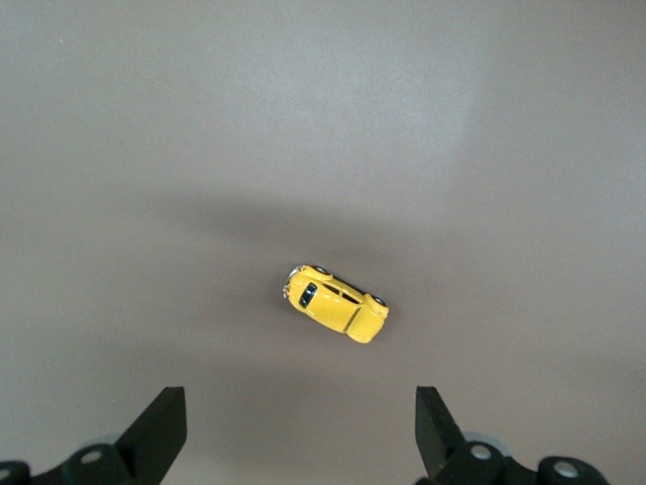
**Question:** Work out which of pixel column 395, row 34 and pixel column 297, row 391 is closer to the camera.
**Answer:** pixel column 395, row 34

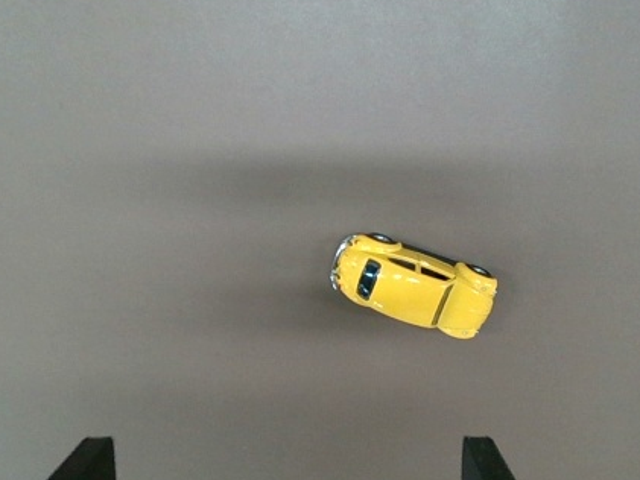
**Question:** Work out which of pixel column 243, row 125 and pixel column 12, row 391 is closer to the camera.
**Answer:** pixel column 243, row 125

